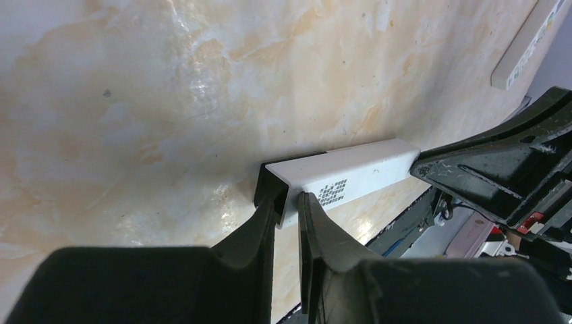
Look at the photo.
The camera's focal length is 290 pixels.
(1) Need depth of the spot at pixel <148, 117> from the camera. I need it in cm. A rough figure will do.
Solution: It's 10 centimetres away.
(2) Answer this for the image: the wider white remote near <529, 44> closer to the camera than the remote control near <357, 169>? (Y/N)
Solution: N
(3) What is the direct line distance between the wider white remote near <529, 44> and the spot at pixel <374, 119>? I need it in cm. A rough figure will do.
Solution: Around 29 centimetres.
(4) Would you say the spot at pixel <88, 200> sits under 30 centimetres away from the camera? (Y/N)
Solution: Y
